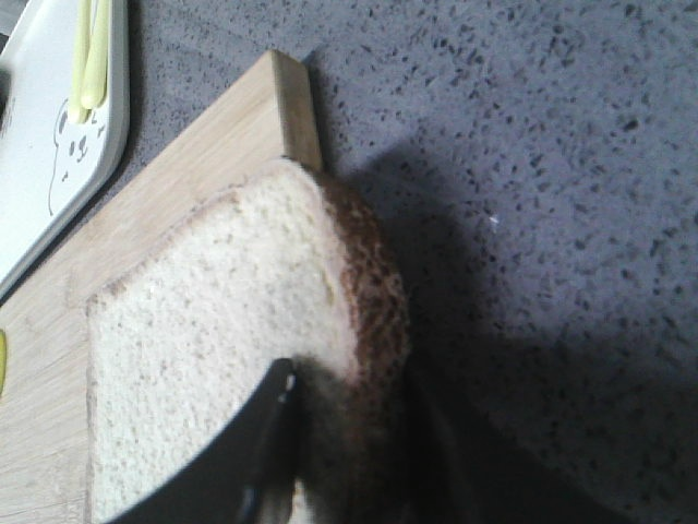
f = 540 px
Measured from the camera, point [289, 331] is eleven centimetres away.
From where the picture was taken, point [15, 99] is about forty-nine centimetres away.
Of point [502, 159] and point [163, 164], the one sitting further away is point [163, 164].
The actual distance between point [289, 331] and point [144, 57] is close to twenty-six centimetres.
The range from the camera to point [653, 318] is ten centimetres.
